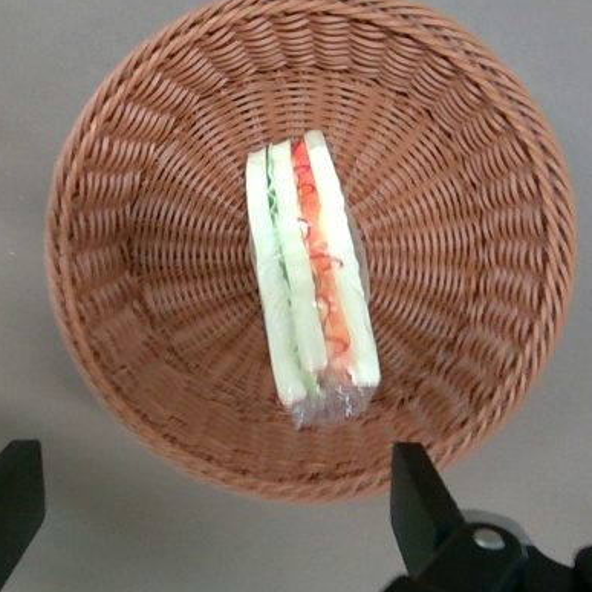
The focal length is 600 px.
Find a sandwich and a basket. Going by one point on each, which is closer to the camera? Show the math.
Sandwich: at (306, 269), depth ≈ 28.6 cm
Basket: at (461, 191), depth ≈ 35.3 cm
Depths: 28.6 < 35.3
Closer: sandwich
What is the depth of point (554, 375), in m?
0.388
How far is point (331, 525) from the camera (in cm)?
41.9
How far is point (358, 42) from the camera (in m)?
0.320
